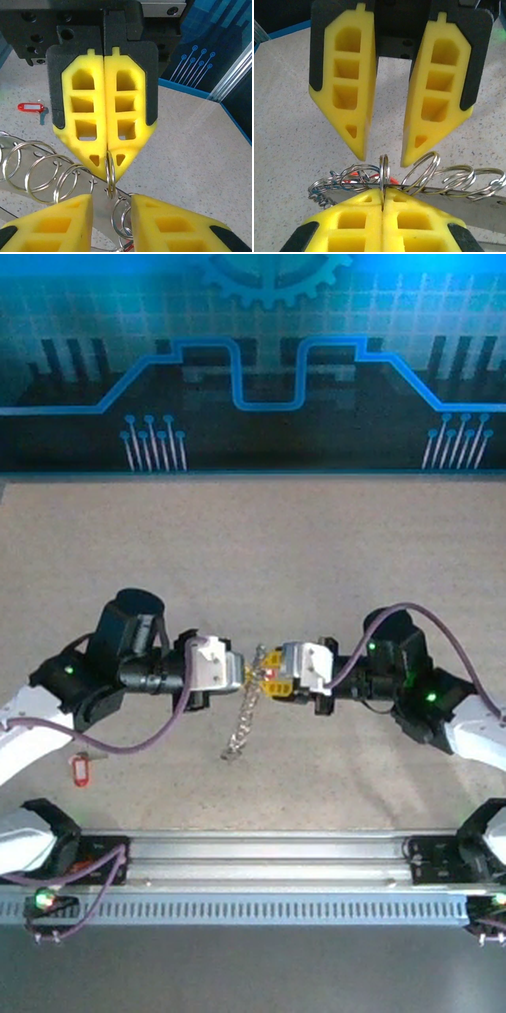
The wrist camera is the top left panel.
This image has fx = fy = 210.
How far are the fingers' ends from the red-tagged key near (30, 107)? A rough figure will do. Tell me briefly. 352 millimeters, roughly.
